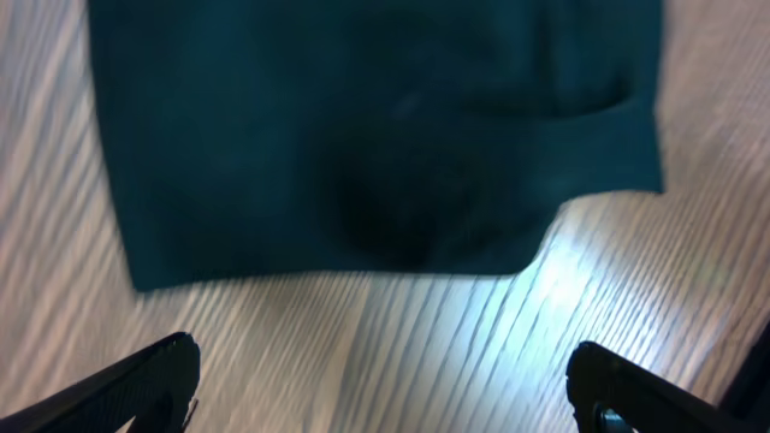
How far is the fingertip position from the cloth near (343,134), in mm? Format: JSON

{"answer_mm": 107}

